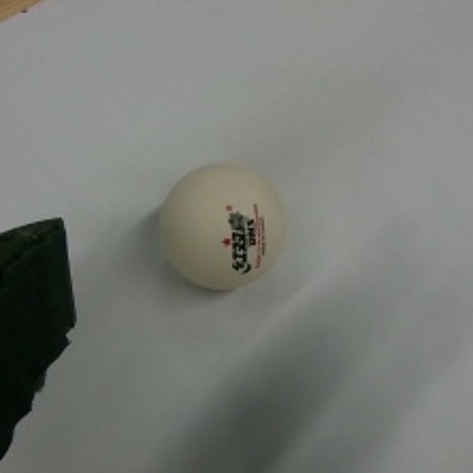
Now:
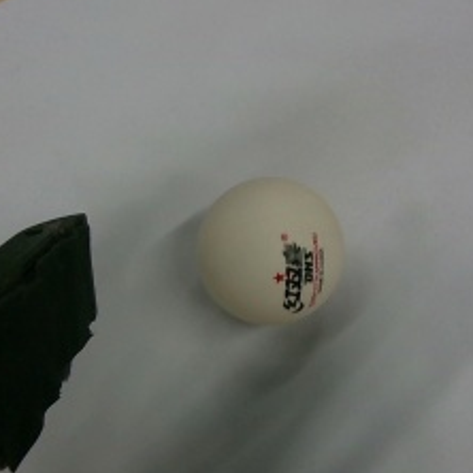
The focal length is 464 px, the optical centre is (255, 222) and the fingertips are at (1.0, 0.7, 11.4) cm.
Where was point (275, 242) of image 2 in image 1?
[222, 213]
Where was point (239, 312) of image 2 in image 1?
[199, 278]
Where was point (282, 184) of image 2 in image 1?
[228, 168]
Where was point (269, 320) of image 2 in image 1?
[225, 282]
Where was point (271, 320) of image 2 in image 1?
[227, 282]
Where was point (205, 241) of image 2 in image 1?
[165, 222]
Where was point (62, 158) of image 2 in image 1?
[46, 169]
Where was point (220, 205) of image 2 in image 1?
[176, 190]
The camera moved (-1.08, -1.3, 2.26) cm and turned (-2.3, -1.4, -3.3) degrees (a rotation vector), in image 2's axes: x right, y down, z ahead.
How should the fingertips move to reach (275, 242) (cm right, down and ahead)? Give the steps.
In image 1: (222, 213)
Lens distortion: small
With the camera's turn undone = (222, 213) rotated by (2.3, 1.4, 3.3) degrees = (234, 193)
Disparity in y = 193 − 242 = -49 px
Pixels from centre = 193 − 222 = -29 px
Depth = (focal length × move down − pixels from centre × move ahead) / disparity = (464 × (-1.3) − (-29) × 2.26) / (-49) = (-603.2 − (-65.54)) / (-49) = -537.66 / (-49) = 11.0 cm
Right of the camera = (x − centre x) × depth / focal length = (275 − 255) × 11.0 / 464 = 0.5 cm
Down from the camera = (y − centre y) × depth / focal length = (242 − 222) × 11.0 / 464 = 0.5 cm
From the fingertips = (right, down, depth) − fingertips = (0.5, 0.5, 11.0) − (1.0, 0.7, 11.4) = (-0.5, -0.2, -0.4) cm
Is that point where the fingertips would close? yes
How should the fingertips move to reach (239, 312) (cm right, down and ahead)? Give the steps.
In image 1: (199, 278)
Lens distortion: small
With the camera's turn undone = (199, 278) rotated by (2.3, 1.4, 3.3) degrees = (208, 256)
Disparity in y = 256 − 312 = -56 px
Pixels from centre = 256 − 222 = 34 px
Depth = (focal length × move down − pixels from centre × move ahead) / disparity = (464 × (-1.3) − 34 × 2.26) / (-56) = (-603.2 − 76.84) / (-56) = -680.04 / (-56) = 12.1 cm
Right of the camera = (x − centre x) × depth / focal length = (239 − 255) × 12.1 / 464 = -0.4 cm
Down from the camera = (y − centre y) × depth / focal length = (312 − 222) × 12.1 / 464 = 2.3 cm
From the fingertips = (right, down, depth) − fingertips = (-0.4, 2.3, 12.1) − (1.0, 0.7, 11.4) = (-1.4, 1.6, 0.7) cm
Is that point where the fingertips would close? maybe
